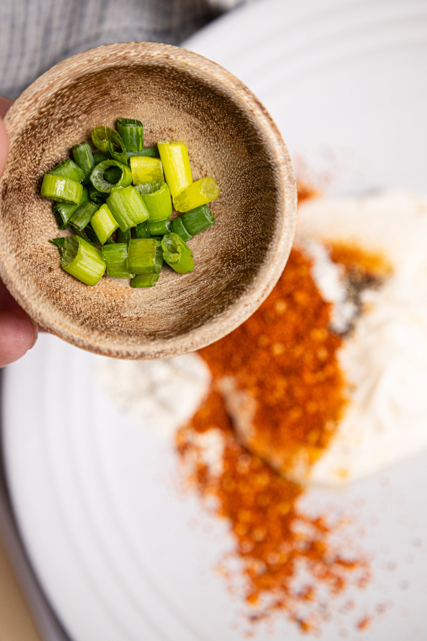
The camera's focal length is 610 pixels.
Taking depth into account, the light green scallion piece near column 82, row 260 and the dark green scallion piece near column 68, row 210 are 0.5 in apart.
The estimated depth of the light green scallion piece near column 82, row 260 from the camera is 5.7 in.
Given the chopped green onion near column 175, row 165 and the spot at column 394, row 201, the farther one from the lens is the spot at column 394, row 201.
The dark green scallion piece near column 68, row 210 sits 5.8 in from the camera.
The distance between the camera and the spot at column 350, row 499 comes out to 8.6 in.
